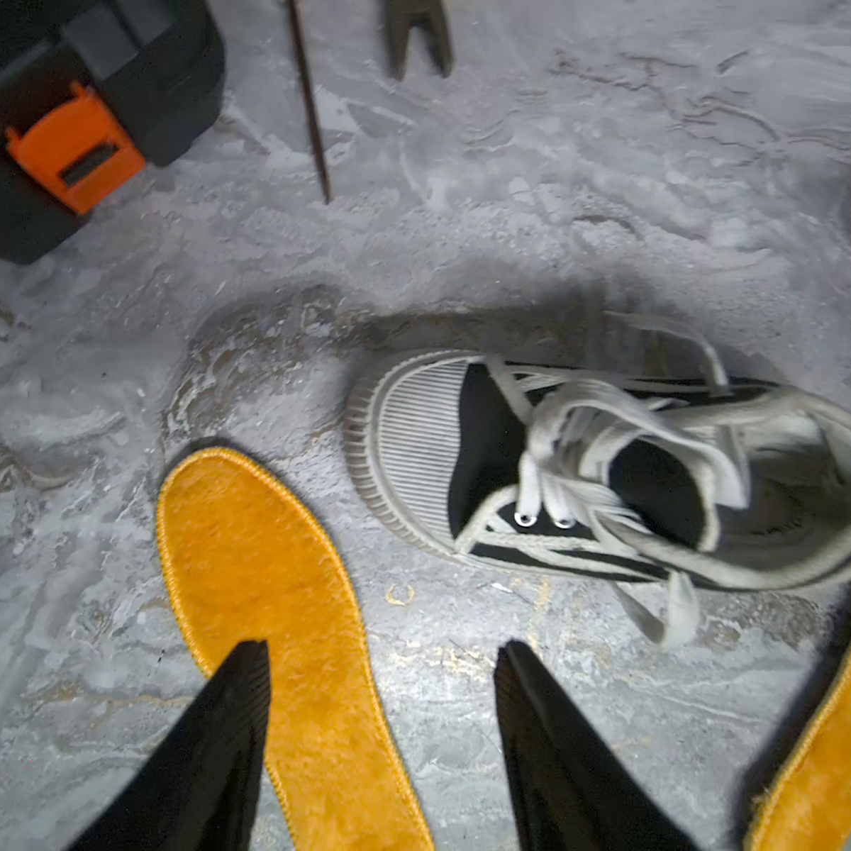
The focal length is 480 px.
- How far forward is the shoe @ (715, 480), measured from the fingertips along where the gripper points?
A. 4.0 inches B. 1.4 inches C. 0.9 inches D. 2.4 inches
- D
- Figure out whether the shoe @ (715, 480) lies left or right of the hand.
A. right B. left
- A
